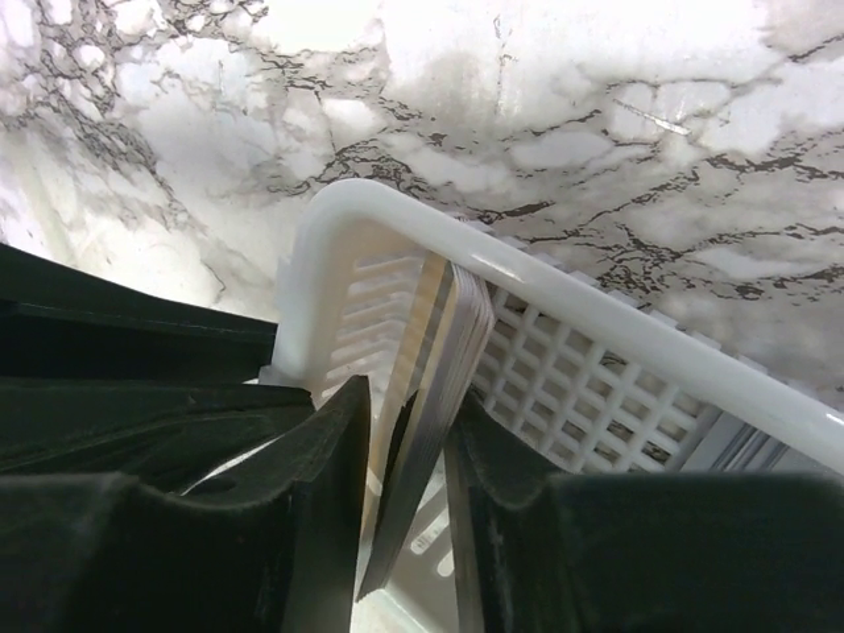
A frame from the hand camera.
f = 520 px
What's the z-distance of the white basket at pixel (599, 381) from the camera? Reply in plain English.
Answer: Close to 130 millimeters.
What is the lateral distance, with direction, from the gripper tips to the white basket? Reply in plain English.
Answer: Close to 50 millimeters to the right.
